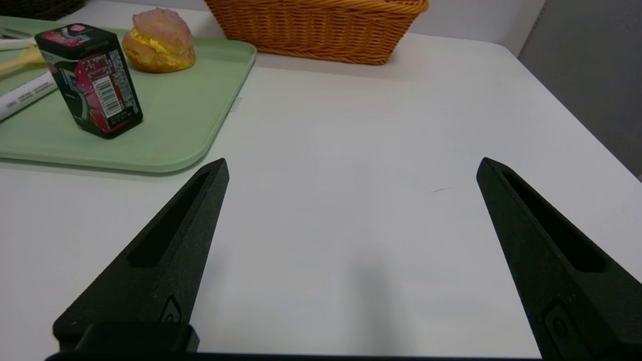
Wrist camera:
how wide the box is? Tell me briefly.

Around 57 millimeters, I'd say.

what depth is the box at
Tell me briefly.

Approximately 242 millimeters.

